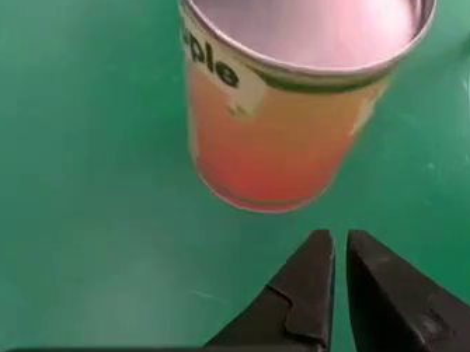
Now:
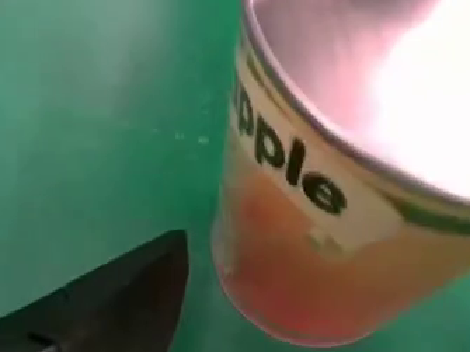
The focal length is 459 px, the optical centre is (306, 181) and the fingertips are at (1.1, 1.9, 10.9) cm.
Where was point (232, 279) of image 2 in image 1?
[201, 161]
